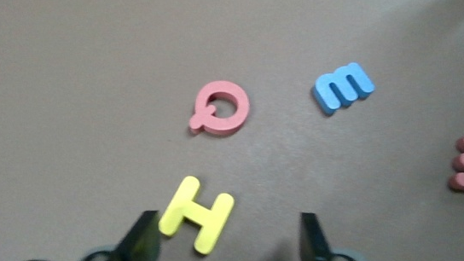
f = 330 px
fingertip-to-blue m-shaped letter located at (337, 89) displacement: 2.6 inches to the right / 2.8 inches up / 2.0 inches forward
